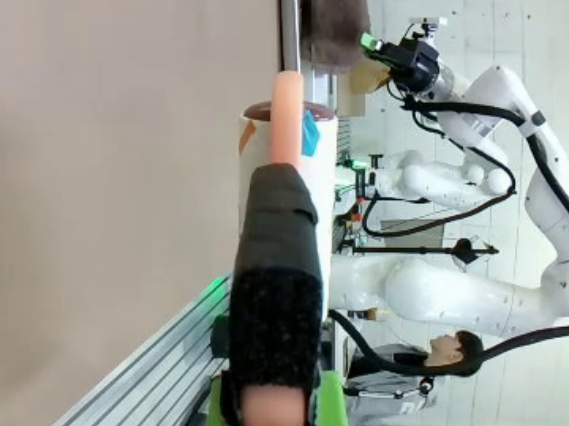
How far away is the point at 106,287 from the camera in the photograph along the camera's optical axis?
37.3cm

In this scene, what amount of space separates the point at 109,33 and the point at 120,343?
8.58 inches

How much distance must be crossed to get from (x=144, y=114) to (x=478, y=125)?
77.1 centimetres

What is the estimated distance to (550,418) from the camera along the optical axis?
4294 mm

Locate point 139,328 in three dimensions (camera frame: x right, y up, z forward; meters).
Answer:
(-0.111, -0.087, 0.419)

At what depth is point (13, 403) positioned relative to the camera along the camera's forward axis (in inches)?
10.63

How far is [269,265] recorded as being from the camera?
10.7cm

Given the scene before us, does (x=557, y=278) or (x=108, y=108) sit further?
(x=557, y=278)

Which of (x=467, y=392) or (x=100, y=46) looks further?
(x=467, y=392)

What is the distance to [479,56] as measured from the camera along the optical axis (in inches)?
161.47

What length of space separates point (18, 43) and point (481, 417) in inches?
193.10

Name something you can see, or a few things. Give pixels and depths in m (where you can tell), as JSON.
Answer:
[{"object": "table", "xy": [0, 177], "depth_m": 0.264}, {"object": "white bottle", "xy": [326, 196]}]

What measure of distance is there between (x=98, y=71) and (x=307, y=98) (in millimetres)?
731

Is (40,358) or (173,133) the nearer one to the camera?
(40,358)

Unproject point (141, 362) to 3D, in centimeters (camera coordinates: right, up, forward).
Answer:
(-18.8, -19.3, 71.1)

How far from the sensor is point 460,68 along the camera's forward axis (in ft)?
13.612

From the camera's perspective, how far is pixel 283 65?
0.865 meters

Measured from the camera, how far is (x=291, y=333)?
10.8cm
